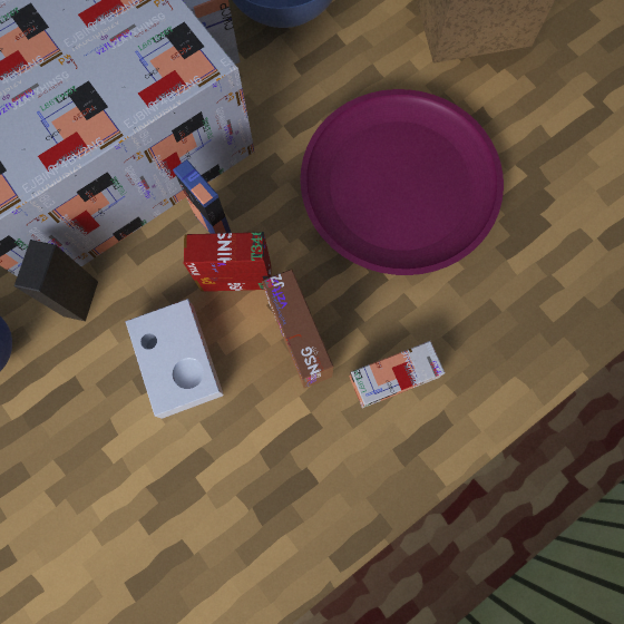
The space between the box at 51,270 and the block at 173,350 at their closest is 3 centimeters.
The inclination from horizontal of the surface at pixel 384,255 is 20 deg.
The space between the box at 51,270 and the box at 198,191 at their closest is 9 centimeters.
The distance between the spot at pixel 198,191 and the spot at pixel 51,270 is 10 centimeters.
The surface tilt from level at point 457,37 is 90 deg.
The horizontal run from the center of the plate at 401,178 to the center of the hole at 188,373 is 21 centimeters.
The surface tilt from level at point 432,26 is 90 deg.
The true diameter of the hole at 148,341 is 1 centimeter.
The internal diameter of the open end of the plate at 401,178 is 14 centimeters.
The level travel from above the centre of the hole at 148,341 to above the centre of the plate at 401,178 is 22 centimeters.
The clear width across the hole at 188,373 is 2 centimeters.
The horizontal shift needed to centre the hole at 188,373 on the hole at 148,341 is 4 centimeters.
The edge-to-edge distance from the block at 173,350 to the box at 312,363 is 5 centimeters.
